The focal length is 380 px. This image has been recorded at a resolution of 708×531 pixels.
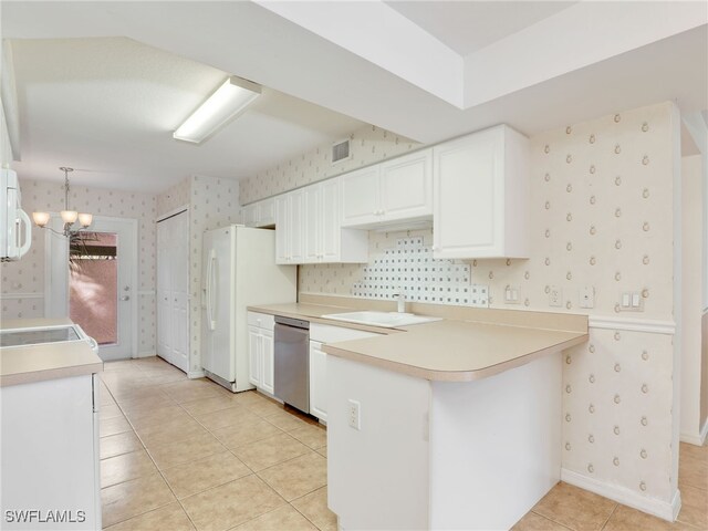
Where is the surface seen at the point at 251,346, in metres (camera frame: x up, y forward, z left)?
(-0.86, 4.04, 1.08)

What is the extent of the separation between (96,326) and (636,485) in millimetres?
6275

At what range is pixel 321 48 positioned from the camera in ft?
5.18

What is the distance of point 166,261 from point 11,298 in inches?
72.2

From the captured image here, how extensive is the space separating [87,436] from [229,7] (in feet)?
5.56

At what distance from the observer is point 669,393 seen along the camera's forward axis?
1.99m

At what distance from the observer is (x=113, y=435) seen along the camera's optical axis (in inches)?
118

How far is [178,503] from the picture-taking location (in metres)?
2.10

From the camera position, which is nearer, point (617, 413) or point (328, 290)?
point (617, 413)

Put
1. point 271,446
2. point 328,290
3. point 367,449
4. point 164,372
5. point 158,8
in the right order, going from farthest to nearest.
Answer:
1. point 164,372
2. point 328,290
3. point 271,446
4. point 367,449
5. point 158,8

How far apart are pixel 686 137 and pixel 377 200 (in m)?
2.01

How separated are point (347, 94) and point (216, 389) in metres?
3.44

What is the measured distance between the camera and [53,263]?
5.12 m

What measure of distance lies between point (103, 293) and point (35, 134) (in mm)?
2813

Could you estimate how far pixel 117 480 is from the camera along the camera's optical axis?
235 centimetres

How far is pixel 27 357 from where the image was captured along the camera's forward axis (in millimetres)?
1592

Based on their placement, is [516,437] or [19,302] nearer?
[516,437]

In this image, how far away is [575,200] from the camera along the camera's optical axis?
2.32 meters

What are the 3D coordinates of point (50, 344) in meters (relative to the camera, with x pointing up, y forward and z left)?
(-0.39, 1.91, 1.51)

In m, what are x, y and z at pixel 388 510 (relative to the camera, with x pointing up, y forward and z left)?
(-1.02, 1.59, -0.14)

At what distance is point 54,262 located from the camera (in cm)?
514

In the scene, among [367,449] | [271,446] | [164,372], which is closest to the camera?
[367,449]
